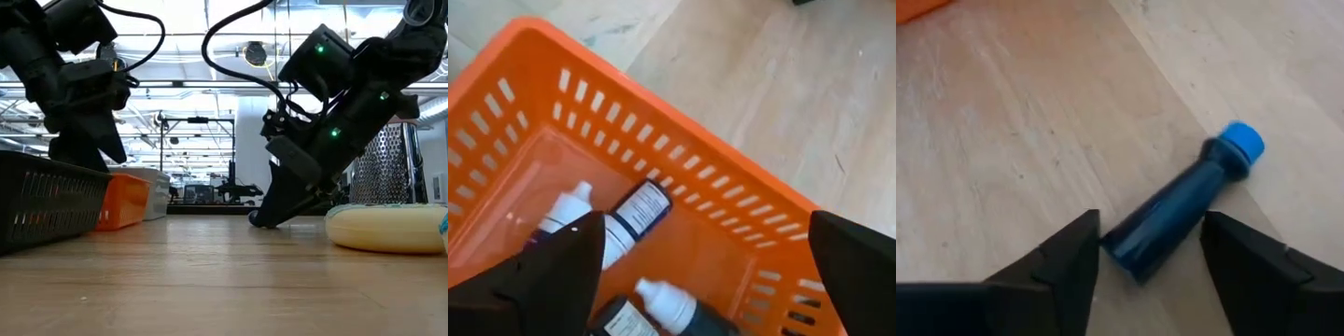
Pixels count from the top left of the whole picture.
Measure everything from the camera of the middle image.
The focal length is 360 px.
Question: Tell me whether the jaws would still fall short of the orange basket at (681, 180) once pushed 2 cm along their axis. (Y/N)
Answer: Y

